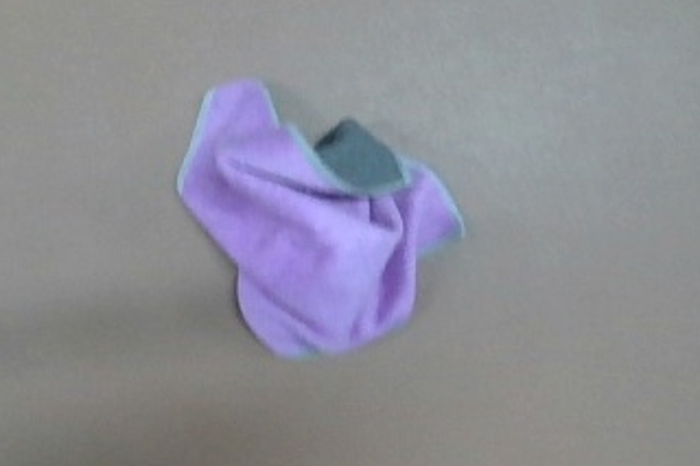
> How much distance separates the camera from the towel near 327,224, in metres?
around 0.473 m
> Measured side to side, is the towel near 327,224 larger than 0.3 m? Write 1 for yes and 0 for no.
0
